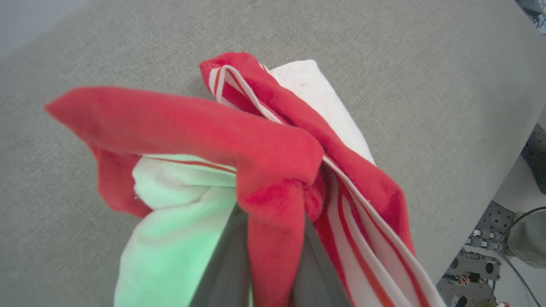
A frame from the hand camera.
Estimate the camera's range to the spot at (405, 99).
=> ~222 millimeters
Distance from camera to the spot at (412, 186): does it exceed 150 millimeters? Return a boolean.
=> True
Give the depth of the spot at (189, 34) relative to the camera.
=> ~199 millimeters
What is the depth value of the spot at (447, 268)?
=> ~217 millimeters
Depth order question: does the spot at (129, 54) come after the spot at (445, 183) going away from the camera? Return a boolean.
=> False
Less than 130 millimeters from the camera: is that where the spot at (51, 138) is? Return a boolean.
=> False
